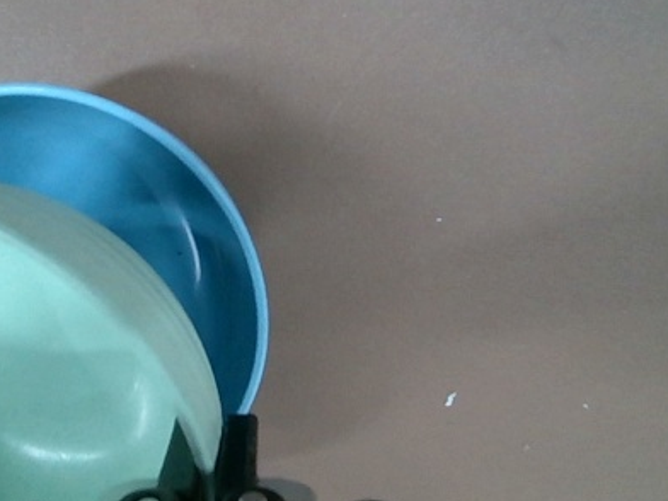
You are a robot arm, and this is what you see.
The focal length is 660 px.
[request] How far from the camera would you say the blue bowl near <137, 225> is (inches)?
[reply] 8.5 in
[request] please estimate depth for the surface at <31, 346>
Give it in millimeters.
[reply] 168 mm
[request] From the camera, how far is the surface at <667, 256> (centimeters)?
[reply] 24.0 cm
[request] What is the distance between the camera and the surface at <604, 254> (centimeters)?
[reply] 24.0 cm
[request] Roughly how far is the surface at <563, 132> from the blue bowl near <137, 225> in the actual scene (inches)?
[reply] 5.7 in
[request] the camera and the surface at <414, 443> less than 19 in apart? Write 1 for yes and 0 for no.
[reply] 1
